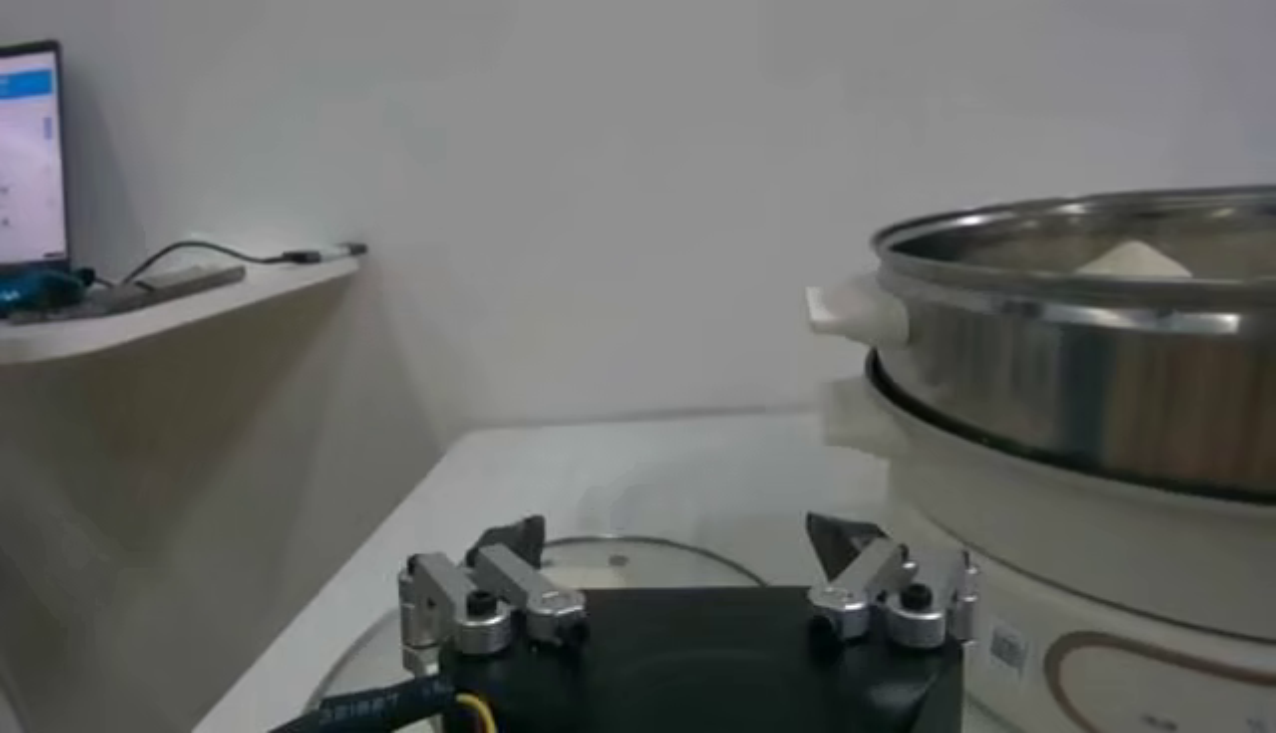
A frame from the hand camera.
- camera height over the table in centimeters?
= 27.9
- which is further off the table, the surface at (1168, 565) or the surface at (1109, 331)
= surface at (1109, 331)
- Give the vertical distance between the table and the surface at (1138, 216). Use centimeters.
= 20.5
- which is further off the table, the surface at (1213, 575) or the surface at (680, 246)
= surface at (680, 246)
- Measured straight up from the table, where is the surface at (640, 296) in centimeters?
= 13.5
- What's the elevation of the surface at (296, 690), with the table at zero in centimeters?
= 0.0
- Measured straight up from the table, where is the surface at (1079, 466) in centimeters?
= 15.3
